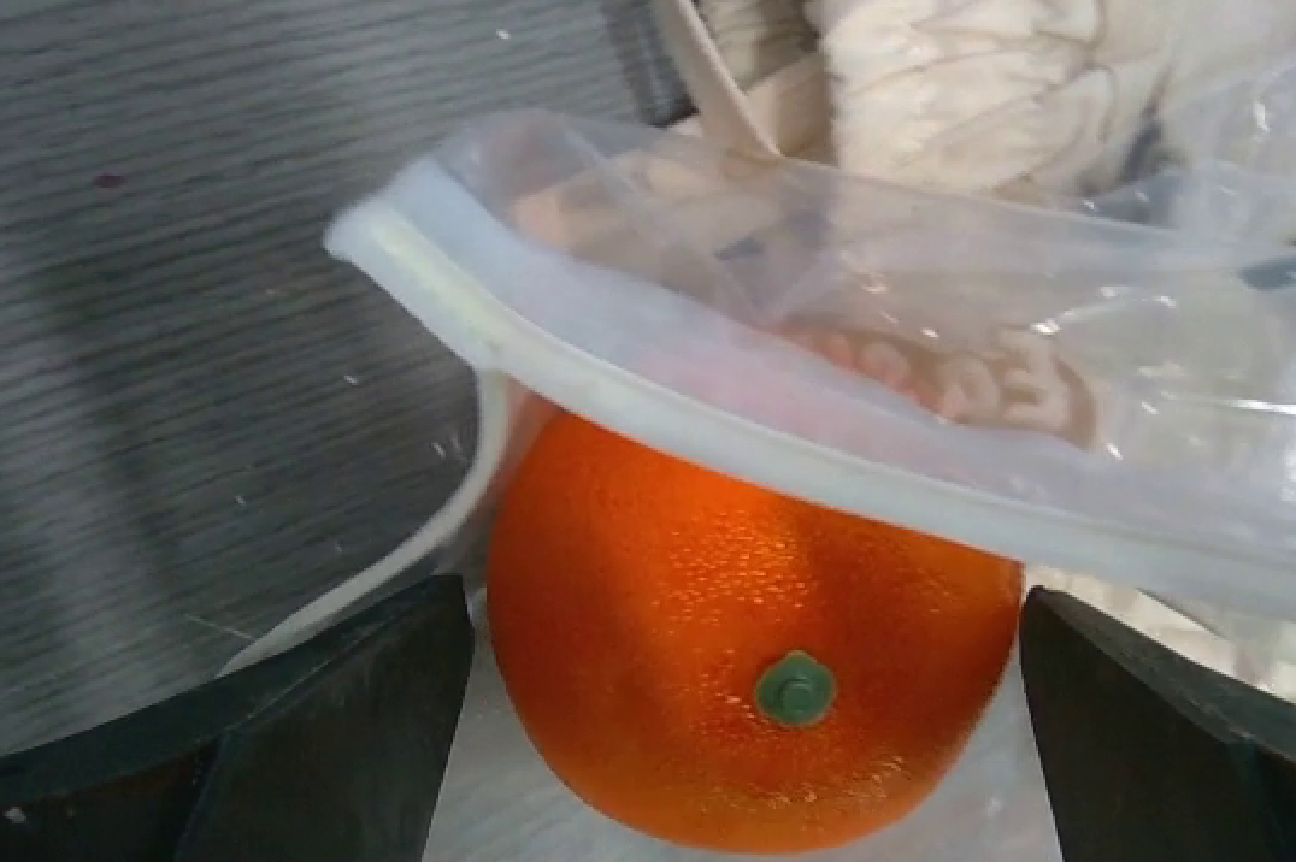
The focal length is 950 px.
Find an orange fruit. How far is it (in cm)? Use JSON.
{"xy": [747, 670], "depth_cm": 12.7}
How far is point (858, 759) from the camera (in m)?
0.132
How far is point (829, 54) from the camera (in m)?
0.136
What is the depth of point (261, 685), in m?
0.098
